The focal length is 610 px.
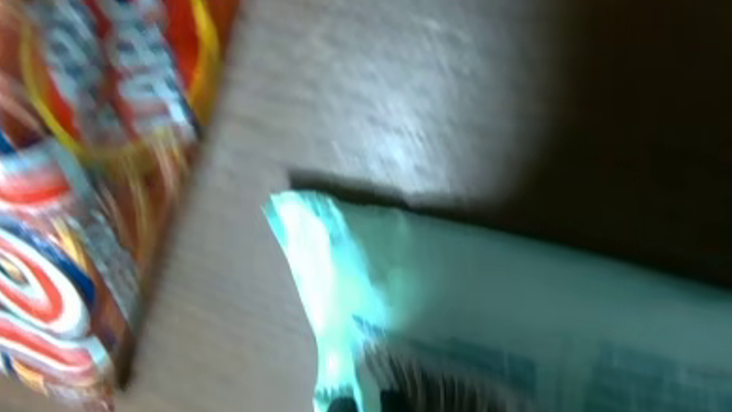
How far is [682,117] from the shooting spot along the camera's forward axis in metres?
0.069

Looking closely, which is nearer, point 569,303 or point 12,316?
point 569,303

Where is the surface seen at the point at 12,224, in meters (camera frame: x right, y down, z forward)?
(-0.046, 0.002, 0.078)

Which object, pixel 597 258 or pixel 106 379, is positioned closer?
pixel 597 258

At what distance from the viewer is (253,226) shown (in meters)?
0.100

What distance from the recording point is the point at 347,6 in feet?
0.249

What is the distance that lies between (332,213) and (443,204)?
17 millimetres

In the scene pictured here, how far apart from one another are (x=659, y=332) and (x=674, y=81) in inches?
1.23

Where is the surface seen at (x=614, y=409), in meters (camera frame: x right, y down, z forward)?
(0.032, 0.027, 0.079)

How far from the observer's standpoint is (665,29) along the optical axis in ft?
0.214

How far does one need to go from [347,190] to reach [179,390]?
70 mm

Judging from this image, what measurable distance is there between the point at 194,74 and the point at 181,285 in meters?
0.047

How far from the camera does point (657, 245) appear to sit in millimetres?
77

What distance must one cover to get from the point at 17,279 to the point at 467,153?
69 mm

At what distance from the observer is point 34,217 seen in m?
0.077

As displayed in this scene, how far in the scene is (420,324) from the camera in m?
0.088

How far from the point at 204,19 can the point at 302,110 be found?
17 millimetres

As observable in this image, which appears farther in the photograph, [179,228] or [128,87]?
[179,228]

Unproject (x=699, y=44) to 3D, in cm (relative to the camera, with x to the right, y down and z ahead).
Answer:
(3.5, -1.7, 6.5)

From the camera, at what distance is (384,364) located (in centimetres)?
9.1

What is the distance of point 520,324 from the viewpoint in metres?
0.083
